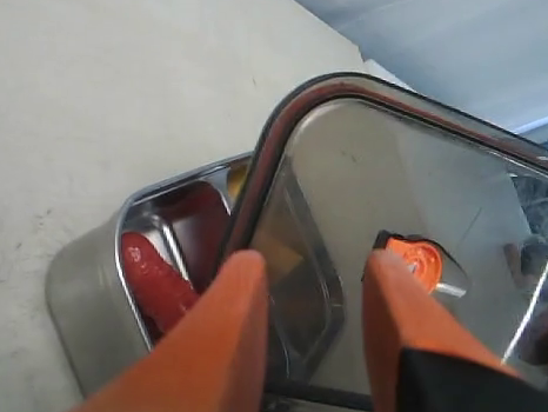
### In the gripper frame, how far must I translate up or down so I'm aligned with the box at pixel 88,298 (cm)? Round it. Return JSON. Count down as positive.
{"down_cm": 9}

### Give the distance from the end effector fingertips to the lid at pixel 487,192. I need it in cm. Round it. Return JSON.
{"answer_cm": 13}

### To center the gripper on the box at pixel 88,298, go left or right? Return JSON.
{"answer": "left"}

